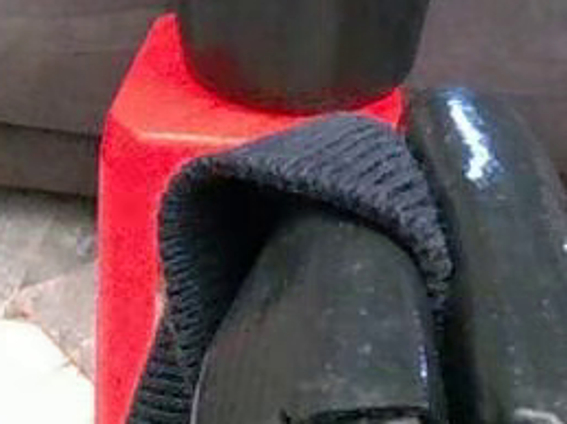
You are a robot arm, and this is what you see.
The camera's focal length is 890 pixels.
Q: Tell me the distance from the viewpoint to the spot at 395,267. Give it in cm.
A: around 6.3 cm
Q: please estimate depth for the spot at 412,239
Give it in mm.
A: around 65 mm
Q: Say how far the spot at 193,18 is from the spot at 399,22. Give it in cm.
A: around 18.2 cm
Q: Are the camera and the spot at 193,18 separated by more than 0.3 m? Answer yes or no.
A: yes
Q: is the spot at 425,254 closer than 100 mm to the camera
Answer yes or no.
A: yes
